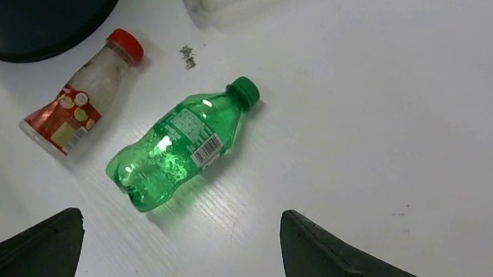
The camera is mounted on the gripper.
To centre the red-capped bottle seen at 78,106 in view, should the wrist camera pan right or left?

left

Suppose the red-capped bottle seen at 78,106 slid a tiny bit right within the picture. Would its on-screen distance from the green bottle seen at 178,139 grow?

no

